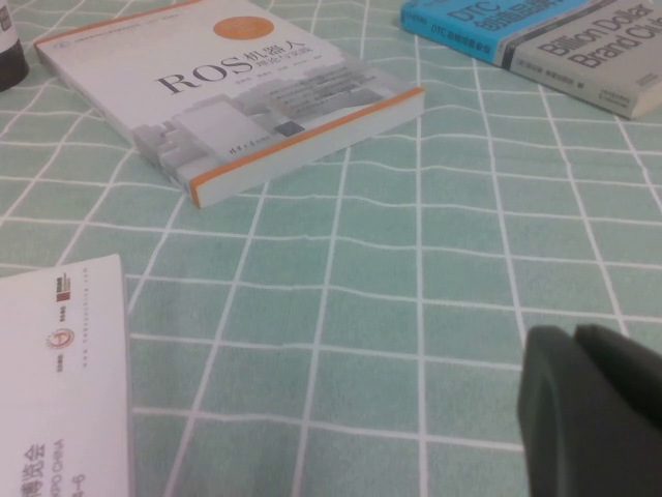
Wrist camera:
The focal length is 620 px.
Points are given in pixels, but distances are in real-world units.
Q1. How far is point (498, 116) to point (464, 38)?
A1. 4.2 inches.

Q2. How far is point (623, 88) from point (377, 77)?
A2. 6.7 inches.

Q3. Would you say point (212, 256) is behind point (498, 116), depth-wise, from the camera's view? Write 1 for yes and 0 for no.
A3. 0

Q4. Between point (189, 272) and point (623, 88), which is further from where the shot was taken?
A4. Point (623, 88).

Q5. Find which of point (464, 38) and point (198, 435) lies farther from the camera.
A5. Point (464, 38).

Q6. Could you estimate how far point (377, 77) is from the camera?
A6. 17.7 inches.

